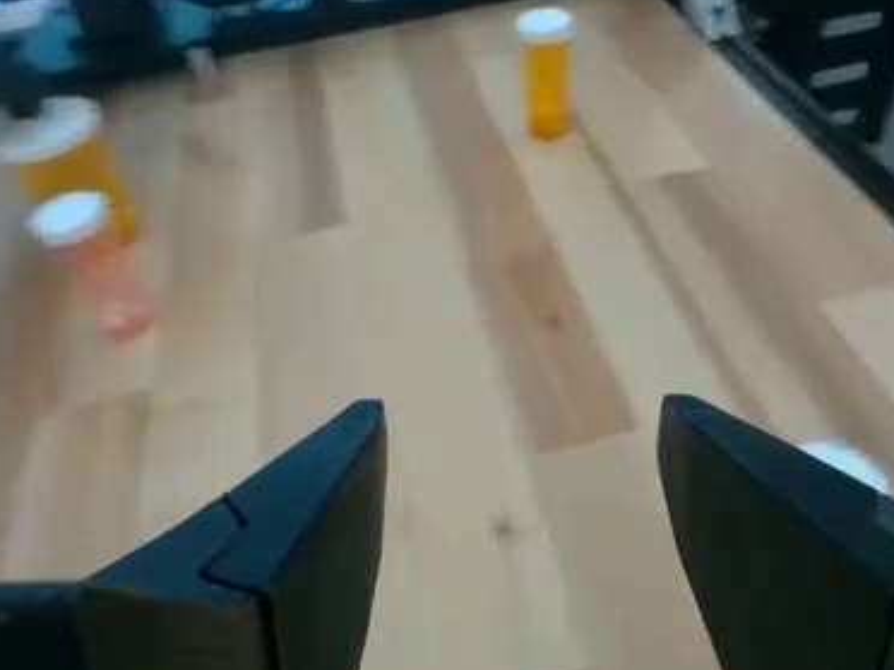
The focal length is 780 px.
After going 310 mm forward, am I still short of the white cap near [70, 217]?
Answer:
no
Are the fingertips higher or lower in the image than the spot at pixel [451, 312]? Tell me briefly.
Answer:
In the image, the fingertips appear lower than the spot at pixel [451, 312].
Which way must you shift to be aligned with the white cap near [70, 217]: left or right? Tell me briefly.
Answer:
Looks like left.
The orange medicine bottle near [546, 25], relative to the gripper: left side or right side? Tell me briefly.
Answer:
It's right for the orange medicine bottle near [546, 25].
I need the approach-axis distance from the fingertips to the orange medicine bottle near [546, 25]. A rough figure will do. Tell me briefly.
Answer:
300 mm from the fingertips.
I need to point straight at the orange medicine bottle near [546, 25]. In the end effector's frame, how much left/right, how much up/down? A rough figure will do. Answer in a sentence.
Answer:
It's 35 mm to the right and 51 mm up in the gripper's frame.
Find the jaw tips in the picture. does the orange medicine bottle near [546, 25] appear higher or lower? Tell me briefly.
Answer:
In the picture, the orange medicine bottle near [546, 25] appears higher than the jaw tips.
